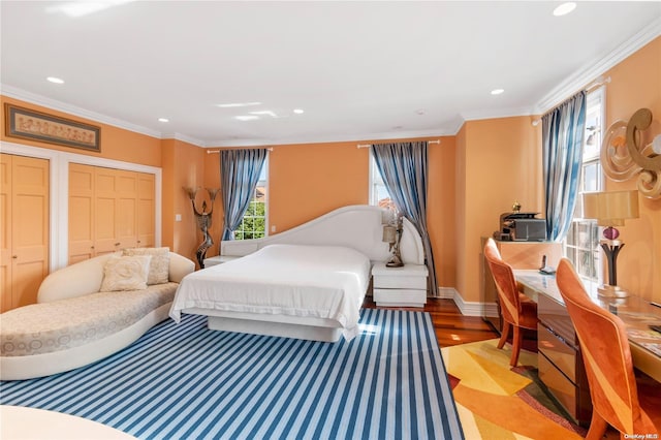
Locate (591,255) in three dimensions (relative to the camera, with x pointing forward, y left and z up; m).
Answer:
(2.78, -2.45, -0.34)

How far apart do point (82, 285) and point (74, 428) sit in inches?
134

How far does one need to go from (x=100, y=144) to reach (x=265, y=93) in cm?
255

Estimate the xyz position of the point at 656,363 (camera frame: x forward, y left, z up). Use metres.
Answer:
(1.23, -1.36, -0.60)

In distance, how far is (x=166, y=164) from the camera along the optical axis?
486 cm

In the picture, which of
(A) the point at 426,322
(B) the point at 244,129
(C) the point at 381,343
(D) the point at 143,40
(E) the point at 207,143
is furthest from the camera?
(E) the point at 207,143

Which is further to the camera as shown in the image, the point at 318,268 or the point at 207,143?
the point at 207,143

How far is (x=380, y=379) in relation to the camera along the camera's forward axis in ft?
7.79

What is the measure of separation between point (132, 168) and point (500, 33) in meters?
4.77

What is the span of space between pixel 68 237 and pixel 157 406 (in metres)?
2.77

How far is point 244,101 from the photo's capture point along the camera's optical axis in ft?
11.3

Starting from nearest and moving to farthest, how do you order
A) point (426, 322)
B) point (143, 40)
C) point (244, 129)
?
point (143, 40) < point (426, 322) < point (244, 129)

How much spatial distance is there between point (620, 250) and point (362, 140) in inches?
137

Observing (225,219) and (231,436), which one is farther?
(225,219)

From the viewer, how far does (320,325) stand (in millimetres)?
2770

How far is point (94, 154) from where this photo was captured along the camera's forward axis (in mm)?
3910

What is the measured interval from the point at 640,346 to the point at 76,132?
17.8 feet

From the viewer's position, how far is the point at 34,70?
2.70 metres

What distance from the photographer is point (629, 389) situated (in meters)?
1.30

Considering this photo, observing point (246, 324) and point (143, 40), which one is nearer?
point (143, 40)

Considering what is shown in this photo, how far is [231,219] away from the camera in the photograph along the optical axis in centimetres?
531

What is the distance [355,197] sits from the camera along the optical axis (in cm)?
488

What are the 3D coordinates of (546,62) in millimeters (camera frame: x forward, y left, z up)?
(2523, -1850, 1347)
